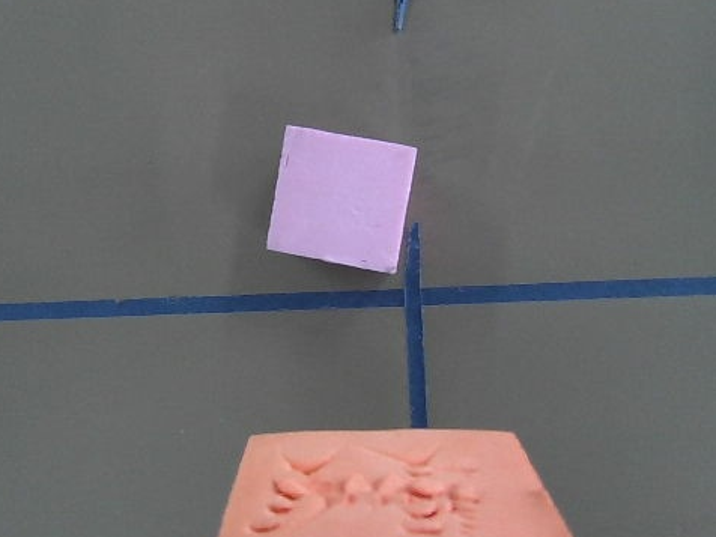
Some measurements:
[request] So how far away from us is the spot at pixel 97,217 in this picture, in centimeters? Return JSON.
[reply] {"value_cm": 39.1}
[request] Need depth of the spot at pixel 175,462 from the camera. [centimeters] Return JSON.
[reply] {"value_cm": 39.3}
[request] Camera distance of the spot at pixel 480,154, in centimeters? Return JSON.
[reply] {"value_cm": 38.4}
